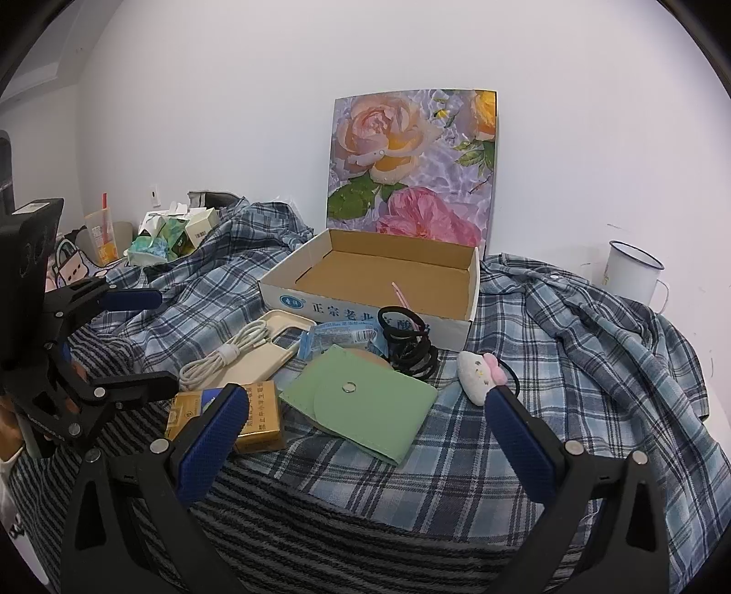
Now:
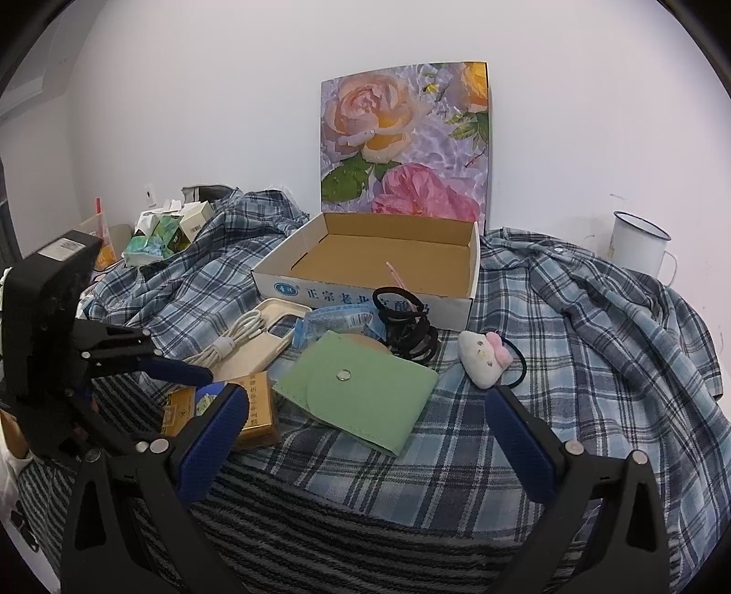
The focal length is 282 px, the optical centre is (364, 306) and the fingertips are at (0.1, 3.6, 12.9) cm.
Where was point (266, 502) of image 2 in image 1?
[270, 505]
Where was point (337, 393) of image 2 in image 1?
[342, 404]
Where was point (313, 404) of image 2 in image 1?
[319, 413]
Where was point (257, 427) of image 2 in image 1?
[263, 433]
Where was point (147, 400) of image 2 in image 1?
[150, 401]
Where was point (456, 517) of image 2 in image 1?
[453, 523]
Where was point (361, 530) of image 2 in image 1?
[364, 533]
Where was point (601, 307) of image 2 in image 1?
[592, 332]
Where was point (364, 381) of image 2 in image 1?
[368, 393]
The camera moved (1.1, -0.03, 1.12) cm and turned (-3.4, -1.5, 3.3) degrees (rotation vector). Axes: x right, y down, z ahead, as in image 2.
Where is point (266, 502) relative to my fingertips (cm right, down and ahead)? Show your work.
Match in image 1: (270, 505)
Lens distortion: too large to triangulate
Depth by eye ≈ 12.3 cm
Right of the camera ≈ -5.5 cm
Down from the camera ≈ 11.1 cm
From the fingertips = (right, down, depth) − fingertips = (-5.5, 11.1, 12.3) − (0.1, 3.6, 12.9) = (-5.6, 7.5, -0.6) cm
Between the fingers? no
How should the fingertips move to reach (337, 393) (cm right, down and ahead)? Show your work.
Match in image 1: (342, 404)
Lens distortion: small
With the camera's turn undone = (342, 404) rotated by (3.4, 1.5, -3.3) degrees = (355, 386)
Parallax in x = 355 − 337 = 18 px
Pixels from centre = 355 − 364 = -9 px
Depth = (focal length × move right − pixels from centre × move ahead) ÷ parallax = (282 × 1.1 − (-9) × 1.12) ÷ 18 = (310.2 − (-10.08)) ÷ 18 = 320.28 ÷ 18 = 17.8 cm
Right of the camera ≈ -1.8 cm
Down from the camera ≈ 5.8 cm
From the fingertips = (right, down, depth) − fingertips = (-1.8, 5.8, 17.8) − (0.1, 3.6, 12.9) = (-1.9, 2.2, 4.9) cm
Between the fingers? no
